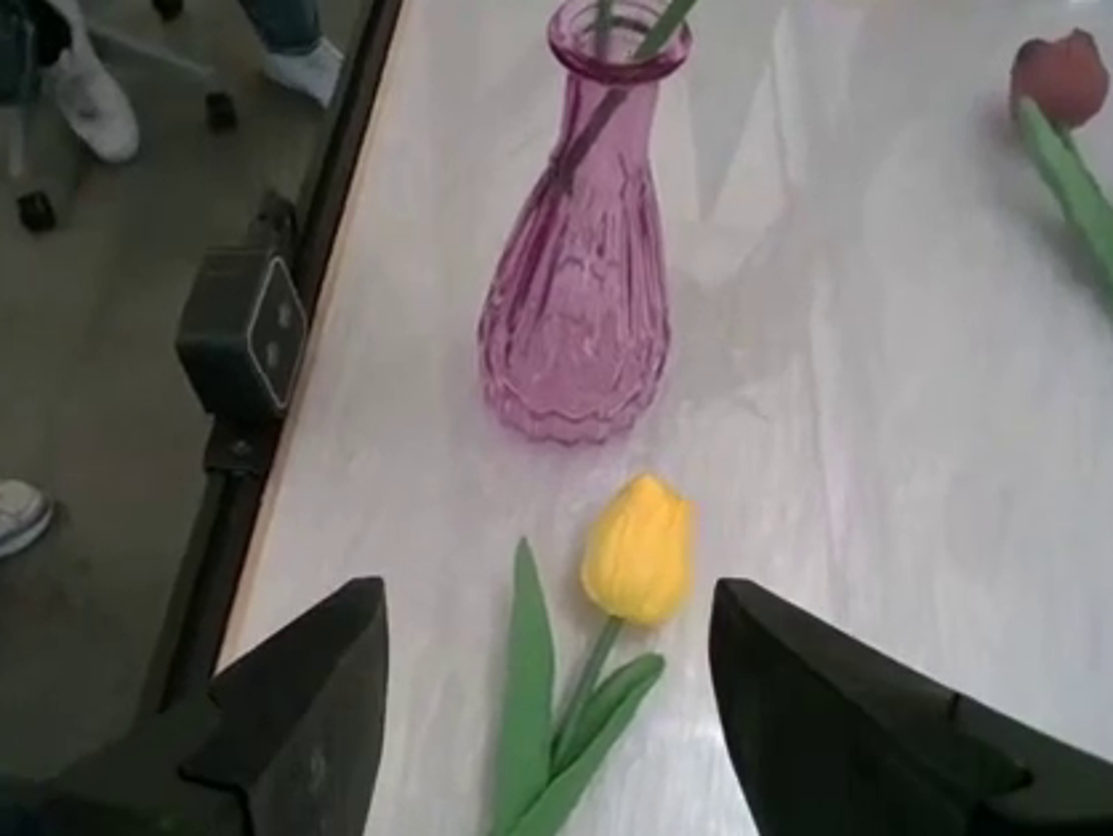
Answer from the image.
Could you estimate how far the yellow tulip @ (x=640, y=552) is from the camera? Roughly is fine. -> About 27 cm
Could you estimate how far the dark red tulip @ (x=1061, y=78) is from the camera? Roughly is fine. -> About 39 cm
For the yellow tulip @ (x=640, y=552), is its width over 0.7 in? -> Yep
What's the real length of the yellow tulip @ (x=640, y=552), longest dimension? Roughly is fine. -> About 5 cm
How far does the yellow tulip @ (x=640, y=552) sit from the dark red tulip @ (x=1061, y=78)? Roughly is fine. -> About 32 cm
